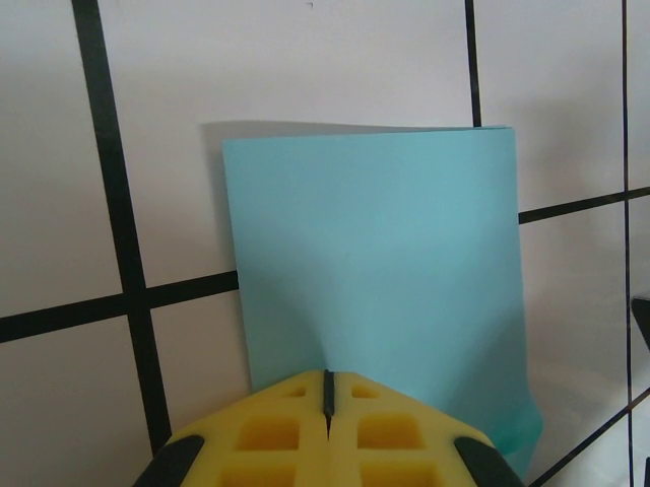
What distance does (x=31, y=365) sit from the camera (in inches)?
2.58

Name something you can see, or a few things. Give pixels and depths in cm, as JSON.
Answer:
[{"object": "paper", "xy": [376, 264], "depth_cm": 10.3}]

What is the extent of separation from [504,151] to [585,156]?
0.172ft

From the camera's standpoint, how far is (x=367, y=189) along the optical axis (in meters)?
0.100

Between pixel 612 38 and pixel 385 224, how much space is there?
0.142 m

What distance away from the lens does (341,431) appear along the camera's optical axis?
6.6 cm

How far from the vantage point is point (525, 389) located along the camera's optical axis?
0.464ft

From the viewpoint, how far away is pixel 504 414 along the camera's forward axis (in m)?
0.135

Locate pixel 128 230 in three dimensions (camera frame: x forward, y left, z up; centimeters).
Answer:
(7.2, 3.5, 0.3)

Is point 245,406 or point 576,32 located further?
point 576,32

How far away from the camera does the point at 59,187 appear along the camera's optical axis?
0.217 feet

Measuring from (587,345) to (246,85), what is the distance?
16.6 cm

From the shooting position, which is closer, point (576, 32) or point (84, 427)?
point (84, 427)

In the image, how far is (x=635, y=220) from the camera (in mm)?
181

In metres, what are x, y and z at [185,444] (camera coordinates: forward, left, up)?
(0.062, 0.022, -0.031)

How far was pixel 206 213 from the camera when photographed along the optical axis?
3.12 inches

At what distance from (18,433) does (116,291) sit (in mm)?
27
